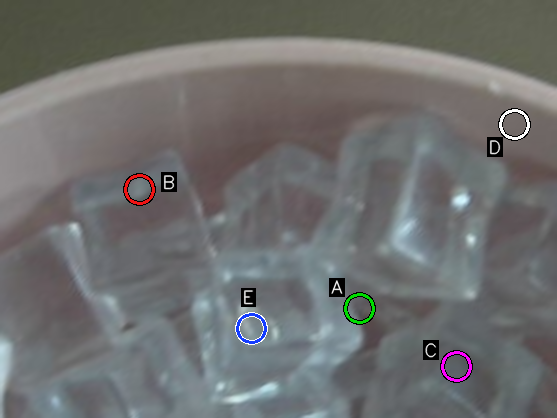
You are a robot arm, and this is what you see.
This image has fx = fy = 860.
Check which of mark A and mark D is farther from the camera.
Mark A.
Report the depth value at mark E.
147 mm.
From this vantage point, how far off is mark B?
150 mm.
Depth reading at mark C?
153 mm.
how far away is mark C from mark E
38 mm.
